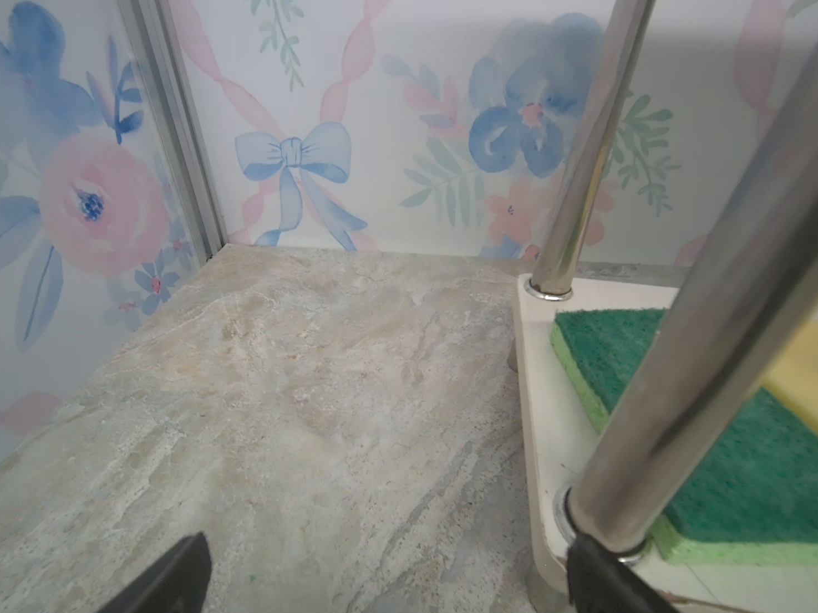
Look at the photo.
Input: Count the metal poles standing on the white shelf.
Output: There are two metal poles.
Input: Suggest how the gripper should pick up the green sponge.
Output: Grip it gently by its sides and lift it clear of the metal poles.
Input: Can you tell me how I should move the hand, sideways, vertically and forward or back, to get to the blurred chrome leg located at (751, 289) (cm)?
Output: Right: 6.8 centimeters / up: 6.5 centimeters / forward: 0.3 centimeters
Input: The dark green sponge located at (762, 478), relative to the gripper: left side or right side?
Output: Right
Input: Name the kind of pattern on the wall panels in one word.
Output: Floral
